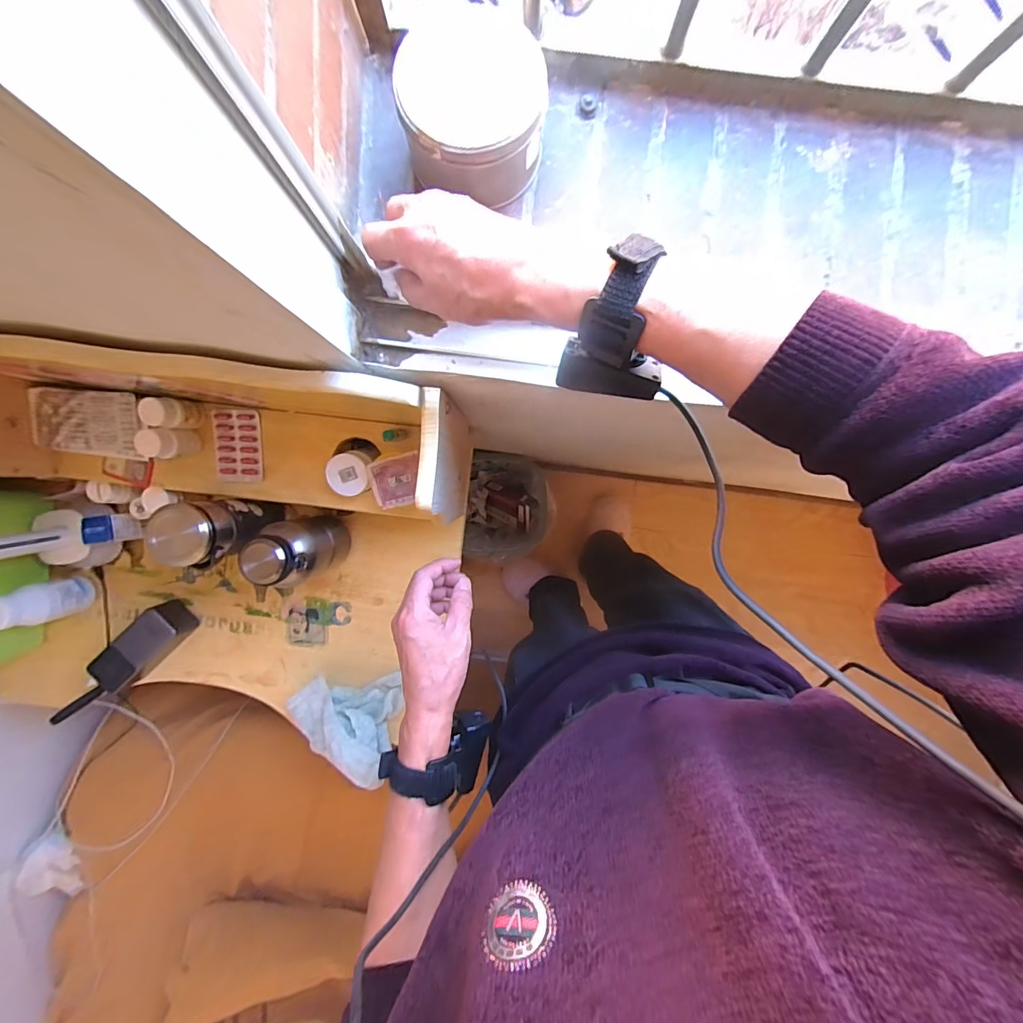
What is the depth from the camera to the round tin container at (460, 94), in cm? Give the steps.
Edge pixels: (488, 6), (488, 207)
Physical span parallel to the image plane ≈ 15.3 cm
Span in the image = 207 - 6 = 201 px
Focal length ≈ 430 px
Distance from the camera = focal length × physical span / span in the image = 430 × 15.3 / 201 = 32.7 cm
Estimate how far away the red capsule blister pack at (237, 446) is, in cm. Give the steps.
Edge pixels: (235, 408), (240, 483)
Physical span parallel to the image plane ≈ 8.9 cm
Span in the image = √((240 - 235)² + (483 - 408)²) = 75 px
Distance from the camera = focal length × physical span / span in the image = 430 × 8.9 / 75 = 51.0 cm
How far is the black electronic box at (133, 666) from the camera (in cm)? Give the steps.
Edge pixels: (52, 725), (182, 601)
Physical span parallel to the image plane ≈ 25.3 cm
Span in the image = √((182 - 52)² + (725 - 601)²) = 180 px
Distance from the camera = focal length × physical span / span in the image = 430 × 25.3 / 180 = 60.4 cm
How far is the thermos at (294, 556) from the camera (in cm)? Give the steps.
Edge pixels: (242, 575), (344, 523)
Physical span parallel to the image plane ≈ 14.3 cm
Span in the image = √((344 - 242)² + (575 - 523)²) = 114 px
Distance from the camera = focal length × physical span / span in the image = 430 × 14.3 / 114 = 53.9 cm
